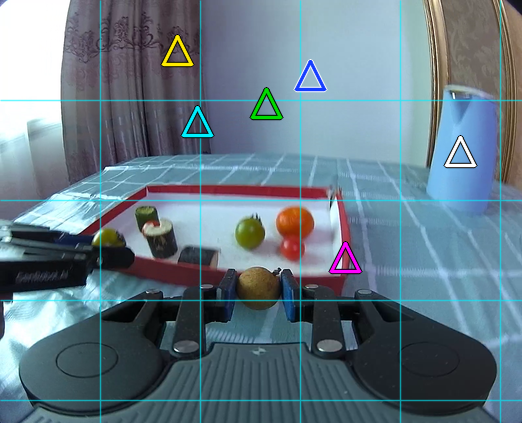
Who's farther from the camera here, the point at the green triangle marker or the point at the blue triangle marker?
point at the green triangle marker
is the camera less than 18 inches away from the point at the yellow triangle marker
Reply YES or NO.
NO
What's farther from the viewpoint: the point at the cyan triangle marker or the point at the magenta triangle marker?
point at the cyan triangle marker
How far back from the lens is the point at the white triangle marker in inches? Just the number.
12.4
